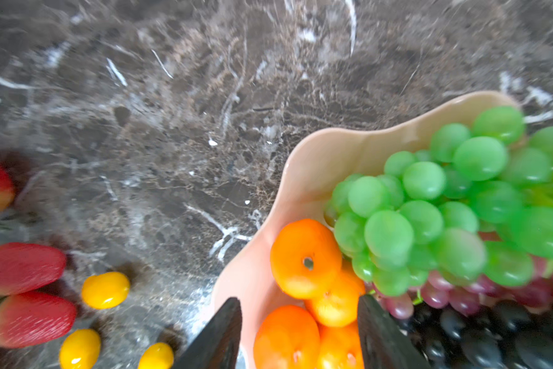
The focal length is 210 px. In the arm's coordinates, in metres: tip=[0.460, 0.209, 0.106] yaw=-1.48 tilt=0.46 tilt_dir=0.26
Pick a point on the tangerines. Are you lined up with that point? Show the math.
Tangerines: pixel (303, 258)
Going straight down, the gripper lands at: (301, 284)
Offset right in the picture ≈ 0.001 m
Offset up in the picture ≈ 0.013 m
Picture right, in the arm's axes = (cos(yaw), sin(yaw)) = (cos(-1.48), sin(-1.48)) = (0.091, -0.996)
Picture up, in the arm's axes = (-sin(yaw), cos(yaw)) = (0.996, 0.091)
Move = offset right * picture right + offset up * picture up = 0.001 * (0.091, -0.996) + 0.013 * (0.996, 0.091) = (0.013, 0.000) m
Goal = tip + move = (0.460, 0.209) + (0.013, 0.000) = (0.473, 0.209) m
Distance to move = sqrt(0.013^2 + 0.000^2) = 0.013 m
Lined up (within 0.02 m)? 0.013 < 0.02, so yes
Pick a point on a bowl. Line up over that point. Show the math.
Bowl: pixel (312, 153)
Going straight down, the gripper lands at: (301, 284)
Offset right in the picture ≈ 0.006 m
Offset up in the picture ≈ 0.068 m
Picture right, in the arm's axes = (cos(yaw), sin(yaw)) = (cos(-1.48), sin(-1.48)) = (0.091, -0.996)
Picture up, in the arm's axes = (-sin(yaw), cos(yaw)) = (0.996, 0.091)
Move = offset right * picture right + offset up * picture up = 0.006 * (0.091, -0.996) + 0.068 * (0.996, 0.091) = (0.068, 0.000) m
Goal = tip + move = (0.460, 0.209) + (0.068, 0.000) = (0.528, 0.209) m
Distance to move = sqrt(0.068^2 + 0.000^2) = 0.068 m
Already lined up (within 0.02 m)? 0.068 >= 0.02, so no
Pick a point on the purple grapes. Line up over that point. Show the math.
Purple grapes: pixel (439, 294)
Going straight down, the gripper lands at: (301, 284)
Offset right in the picture ≈ 0.091 m
Offset up in the picture ≈ -0.018 m
Picture right, in the arm's axes = (cos(yaw), sin(yaw)) = (cos(-1.48), sin(-1.48)) = (0.091, -0.996)
Picture up, in the arm's axes = (-sin(yaw), cos(yaw)) = (0.996, 0.091)
Move = offset right * picture right + offset up * picture up = 0.091 * (0.091, -0.996) + (-0.018) * (0.996, 0.091) = (-0.010, -0.092) m
Goal = tip + move = (0.460, 0.209) + (-0.010, -0.092) = (0.450, 0.117) m
Distance to move = sqrt((-0.010)^2 + (-0.092)^2) = 0.093 m
Already lined up (within 0.02 m)? 0.093 >= 0.02, so no
